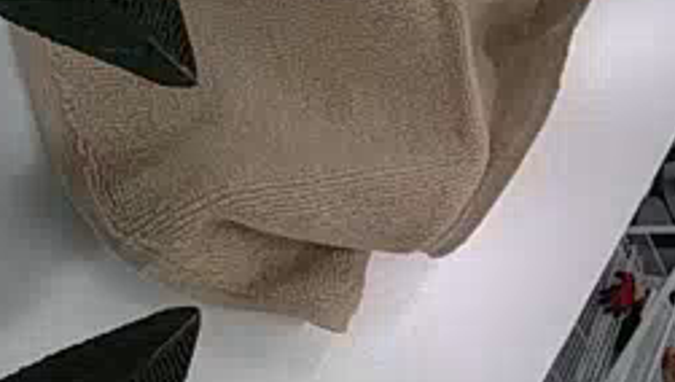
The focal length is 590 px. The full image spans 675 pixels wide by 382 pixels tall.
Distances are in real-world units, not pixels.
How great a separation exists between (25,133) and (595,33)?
0.37 meters

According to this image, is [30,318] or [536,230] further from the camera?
[536,230]

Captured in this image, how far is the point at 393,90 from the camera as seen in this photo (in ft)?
0.78

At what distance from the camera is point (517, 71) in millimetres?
277

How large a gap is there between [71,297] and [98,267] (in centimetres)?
1.3

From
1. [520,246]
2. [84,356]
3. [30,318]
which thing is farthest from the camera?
[520,246]

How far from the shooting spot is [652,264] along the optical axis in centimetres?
191.2

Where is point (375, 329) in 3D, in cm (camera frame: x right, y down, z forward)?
(1.9, 6.7, 28.1)

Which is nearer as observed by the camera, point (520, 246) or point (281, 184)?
point (281, 184)

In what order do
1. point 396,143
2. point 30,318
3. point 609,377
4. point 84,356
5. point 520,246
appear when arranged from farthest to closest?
point 609,377 → point 520,246 → point 396,143 → point 30,318 → point 84,356

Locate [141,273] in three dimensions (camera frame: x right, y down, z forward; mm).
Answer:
(-70, 30, 222)

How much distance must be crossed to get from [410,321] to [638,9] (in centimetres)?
34.6

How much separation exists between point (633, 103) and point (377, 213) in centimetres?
31.0

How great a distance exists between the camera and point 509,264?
340 mm

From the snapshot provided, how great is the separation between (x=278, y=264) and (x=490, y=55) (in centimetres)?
14.5

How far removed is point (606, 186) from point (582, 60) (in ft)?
0.31

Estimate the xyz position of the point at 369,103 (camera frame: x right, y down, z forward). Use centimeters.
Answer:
(1.4, -3.6, 24.0)

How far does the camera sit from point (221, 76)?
0.23 m

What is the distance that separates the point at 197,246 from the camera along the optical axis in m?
0.22

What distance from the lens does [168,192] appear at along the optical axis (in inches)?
8.37

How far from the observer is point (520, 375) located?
33.6cm

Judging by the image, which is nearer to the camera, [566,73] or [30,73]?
[30,73]

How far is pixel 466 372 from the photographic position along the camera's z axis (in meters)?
0.31
